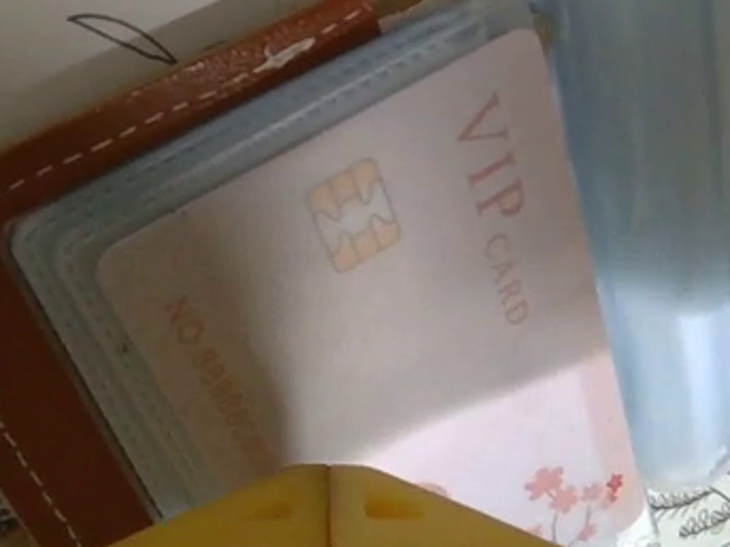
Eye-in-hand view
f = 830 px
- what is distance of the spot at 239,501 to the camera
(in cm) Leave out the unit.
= 8.2
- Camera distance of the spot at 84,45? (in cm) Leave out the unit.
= 7.9
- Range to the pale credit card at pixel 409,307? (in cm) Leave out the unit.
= 9.8
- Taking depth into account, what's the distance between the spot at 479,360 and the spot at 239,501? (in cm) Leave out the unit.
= 3.8
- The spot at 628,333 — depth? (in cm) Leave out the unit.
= 12.2
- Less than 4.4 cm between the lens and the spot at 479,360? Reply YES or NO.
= NO
